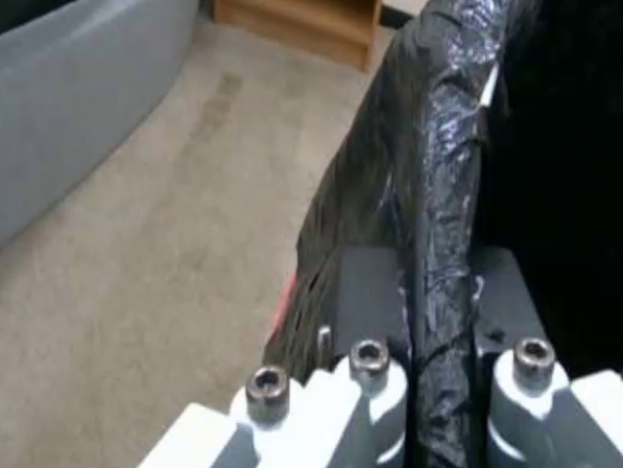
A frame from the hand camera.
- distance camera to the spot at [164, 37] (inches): 37.0
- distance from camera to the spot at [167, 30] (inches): 37.4
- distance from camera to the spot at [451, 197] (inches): 4.0
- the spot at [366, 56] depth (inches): 50.0
